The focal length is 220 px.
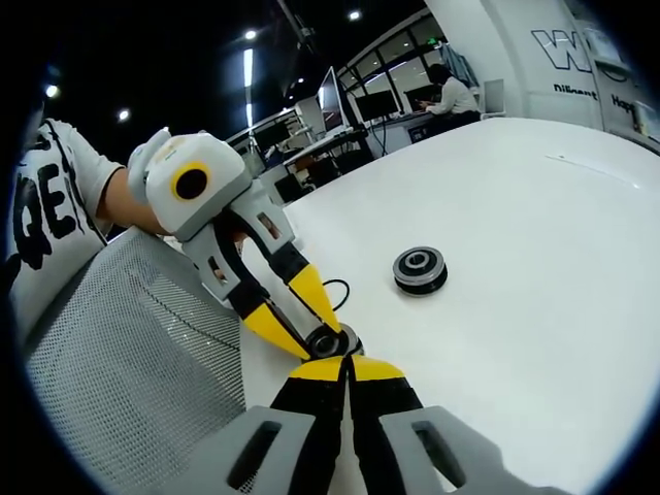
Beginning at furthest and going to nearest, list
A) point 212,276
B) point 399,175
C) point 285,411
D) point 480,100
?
point 480,100, point 399,175, point 212,276, point 285,411

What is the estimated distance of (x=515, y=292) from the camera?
11.8cm

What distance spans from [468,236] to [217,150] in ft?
0.730

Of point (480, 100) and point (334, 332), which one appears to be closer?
point (334, 332)

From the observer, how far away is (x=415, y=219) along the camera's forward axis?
0.842ft

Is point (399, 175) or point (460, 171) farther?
point (399, 175)

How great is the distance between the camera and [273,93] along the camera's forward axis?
3.710 m

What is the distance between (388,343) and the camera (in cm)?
13.8

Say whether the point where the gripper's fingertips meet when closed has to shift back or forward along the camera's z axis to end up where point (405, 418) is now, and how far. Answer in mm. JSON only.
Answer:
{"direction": "back", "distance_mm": 75}

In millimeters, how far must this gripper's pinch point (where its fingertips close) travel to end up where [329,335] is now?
19

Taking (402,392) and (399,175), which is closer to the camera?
(402,392)

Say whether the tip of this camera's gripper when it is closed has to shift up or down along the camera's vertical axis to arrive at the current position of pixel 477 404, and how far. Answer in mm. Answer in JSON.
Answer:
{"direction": "down", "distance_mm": 18}

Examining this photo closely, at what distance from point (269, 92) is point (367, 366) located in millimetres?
5176

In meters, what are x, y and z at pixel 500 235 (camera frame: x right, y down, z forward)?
(0.155, -0.017, 0.168)

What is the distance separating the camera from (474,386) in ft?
0.284

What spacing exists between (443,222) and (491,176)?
0.151 metres

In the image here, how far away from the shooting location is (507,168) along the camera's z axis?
0.267m

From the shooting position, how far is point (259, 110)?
4157mm

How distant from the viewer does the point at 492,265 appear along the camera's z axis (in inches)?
5.82

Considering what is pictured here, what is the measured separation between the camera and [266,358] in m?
0.168

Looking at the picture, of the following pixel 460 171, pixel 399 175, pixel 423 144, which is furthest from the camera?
pixel 423 144

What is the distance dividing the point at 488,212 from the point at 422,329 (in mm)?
163

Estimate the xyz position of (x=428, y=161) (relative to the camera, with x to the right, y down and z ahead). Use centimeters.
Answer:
(19.9, -20.5, 42.8)

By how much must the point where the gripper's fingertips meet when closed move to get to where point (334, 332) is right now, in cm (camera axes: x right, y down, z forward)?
(-0.7, -0.9, 1.4)

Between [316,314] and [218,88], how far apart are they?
4249mm

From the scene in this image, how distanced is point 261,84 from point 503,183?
15.281 ft

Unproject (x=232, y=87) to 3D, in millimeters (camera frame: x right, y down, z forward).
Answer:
(-1912, -2978, 2707)
